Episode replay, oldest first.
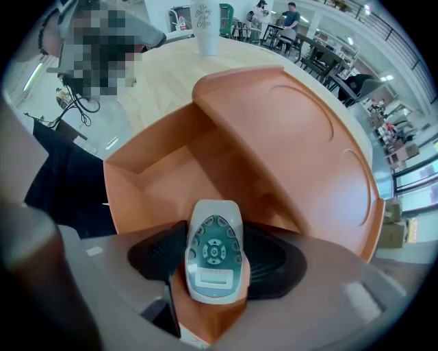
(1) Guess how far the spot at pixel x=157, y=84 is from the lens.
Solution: Somewhere near 190 mm.
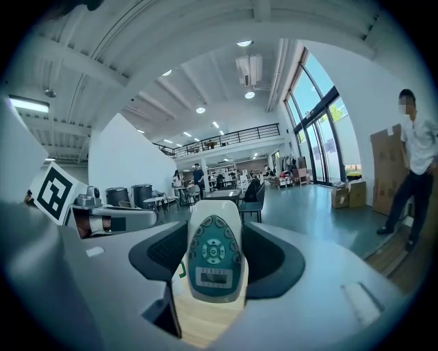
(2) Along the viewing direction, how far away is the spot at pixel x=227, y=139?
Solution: The depth is 6319 mm.
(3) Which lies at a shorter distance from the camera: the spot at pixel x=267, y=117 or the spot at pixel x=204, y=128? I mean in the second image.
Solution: The spot at pixel x=267, y=117 is the nearer one.
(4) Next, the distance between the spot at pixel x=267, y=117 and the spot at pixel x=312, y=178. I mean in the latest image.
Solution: That's roughly 4262 mm.
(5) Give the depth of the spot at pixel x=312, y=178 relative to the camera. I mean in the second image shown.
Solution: The spot at pixel x=312, y=178 sits about 3272 mm away.
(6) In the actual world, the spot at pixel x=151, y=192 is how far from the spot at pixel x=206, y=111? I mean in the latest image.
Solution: Roughly 5857 mm in a straight line.
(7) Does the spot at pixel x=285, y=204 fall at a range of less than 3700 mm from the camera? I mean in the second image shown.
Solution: Yes.
